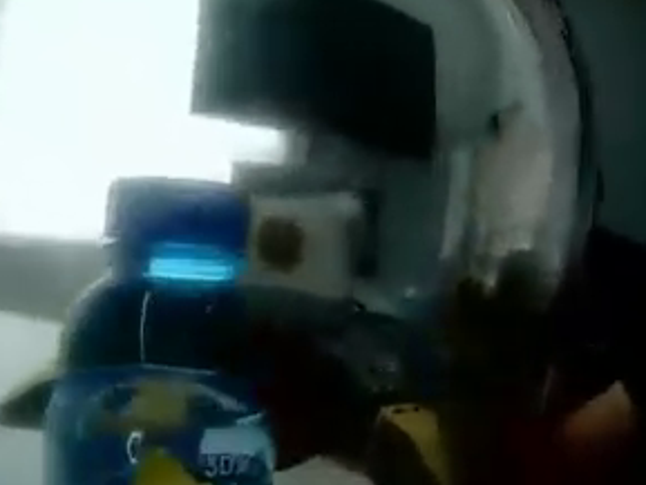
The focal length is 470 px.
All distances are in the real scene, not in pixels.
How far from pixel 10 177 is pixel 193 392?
1.570m

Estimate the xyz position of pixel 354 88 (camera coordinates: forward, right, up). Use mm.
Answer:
(1007, 84, 336)

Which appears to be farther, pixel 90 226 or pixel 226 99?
pixel 90 226

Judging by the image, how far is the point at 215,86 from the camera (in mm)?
854

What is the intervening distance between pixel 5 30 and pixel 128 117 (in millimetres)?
675

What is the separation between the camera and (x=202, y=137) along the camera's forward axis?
4.278ft

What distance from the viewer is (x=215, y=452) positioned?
99 mm

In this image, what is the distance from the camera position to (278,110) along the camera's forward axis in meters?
0.919

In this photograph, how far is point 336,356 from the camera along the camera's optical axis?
21.1cm

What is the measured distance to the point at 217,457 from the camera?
9.9cm

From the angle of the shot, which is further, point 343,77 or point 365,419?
point 343,77

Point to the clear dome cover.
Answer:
(188, 144)

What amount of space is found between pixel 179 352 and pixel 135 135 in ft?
4.429

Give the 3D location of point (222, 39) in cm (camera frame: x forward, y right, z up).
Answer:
(85.5, -16.8, 40.2)

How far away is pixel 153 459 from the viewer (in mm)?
94

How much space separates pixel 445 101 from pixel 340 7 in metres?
0.427

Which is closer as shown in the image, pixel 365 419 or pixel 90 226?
pixel 365 419

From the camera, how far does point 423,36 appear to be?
3.674 ft
